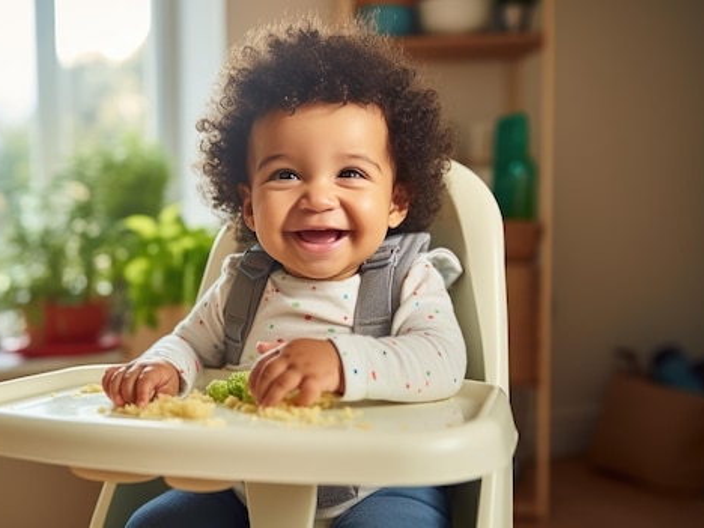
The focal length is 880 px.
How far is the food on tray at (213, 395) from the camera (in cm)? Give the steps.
Endpoints: (101, 408), (354, 416)
Physical span ≈ 21.9 cm
Span in pixels = sqrt((354 - 101)^2 + (416 - 408)^2) = 253 px
Distance from the camera = focal length * physical span / span in pixels = 880 * 21.9 / 253 = 76.2 cm
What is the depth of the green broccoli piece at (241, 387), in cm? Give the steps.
Endpoints: (241, 371), (249, 403)
Physical span ≈ 3.1 cm
Span in pixels = sqrt((249 - 241)^2 + (403 - 371)^2) = 33 px
Distance from the camera = focal length * physical span / span in pixels = 880 * 3.1 / 33 = 82.7 cm
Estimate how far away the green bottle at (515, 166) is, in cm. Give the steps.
Endpoints: (515, 112), (514, 219)
Physical span ≈ 26.3 cm
Span in pixels = sqrt((515 - 514)^2 + (219 - 112)^2) = 107 px
Distance from the camera = focal length * physical span / span in pixels = 880 * 26.3 / 107 = 216.3 cm
